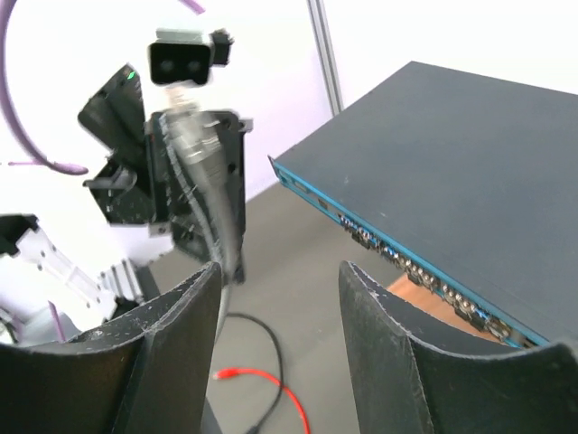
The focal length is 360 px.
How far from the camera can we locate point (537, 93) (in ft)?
1.391

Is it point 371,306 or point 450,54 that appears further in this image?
point 450,54

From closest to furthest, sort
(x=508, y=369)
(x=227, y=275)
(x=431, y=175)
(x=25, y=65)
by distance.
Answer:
(x=508, y=369) → (x=227, y=275) → (x=431, y=175) → (x=25, y=65)

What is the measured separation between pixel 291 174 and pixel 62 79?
55.4cm

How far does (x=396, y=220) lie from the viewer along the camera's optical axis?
365mm

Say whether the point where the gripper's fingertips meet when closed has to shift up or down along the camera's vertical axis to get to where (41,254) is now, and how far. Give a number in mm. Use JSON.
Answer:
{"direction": "down", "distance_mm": 30}

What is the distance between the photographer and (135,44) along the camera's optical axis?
732mm

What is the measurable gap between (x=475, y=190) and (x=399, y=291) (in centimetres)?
32.1

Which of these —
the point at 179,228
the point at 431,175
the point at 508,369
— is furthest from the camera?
the point at 431,175

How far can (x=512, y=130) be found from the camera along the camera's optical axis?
39.8cm

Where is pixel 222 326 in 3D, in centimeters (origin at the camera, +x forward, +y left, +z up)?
(67.7, 12.7, -20.4)

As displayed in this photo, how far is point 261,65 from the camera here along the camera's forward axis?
2.937 feet

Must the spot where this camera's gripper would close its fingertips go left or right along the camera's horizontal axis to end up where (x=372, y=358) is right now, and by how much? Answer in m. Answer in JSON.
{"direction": "right", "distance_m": 0.026}

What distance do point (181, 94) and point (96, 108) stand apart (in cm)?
9.6

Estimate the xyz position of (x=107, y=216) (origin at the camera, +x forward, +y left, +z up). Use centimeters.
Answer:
(38.0, 19.6, 0.4)

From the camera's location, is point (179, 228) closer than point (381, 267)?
Yes

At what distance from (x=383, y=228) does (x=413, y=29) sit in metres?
0.534

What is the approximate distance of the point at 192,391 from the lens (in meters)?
0.101

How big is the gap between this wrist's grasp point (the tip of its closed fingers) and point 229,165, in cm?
13.1

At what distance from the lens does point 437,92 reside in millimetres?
488

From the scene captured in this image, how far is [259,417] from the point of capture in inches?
22.05

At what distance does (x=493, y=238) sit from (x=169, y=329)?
0.321 metres

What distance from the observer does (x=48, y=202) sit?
2.577ft

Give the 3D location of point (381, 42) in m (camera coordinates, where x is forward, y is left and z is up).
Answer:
(0.791, -0.209, 0.398)

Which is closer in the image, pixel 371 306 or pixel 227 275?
pixel 371 306

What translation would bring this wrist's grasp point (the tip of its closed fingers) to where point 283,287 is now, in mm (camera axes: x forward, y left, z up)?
(585, 8, -118)

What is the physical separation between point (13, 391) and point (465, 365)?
54 millimetres
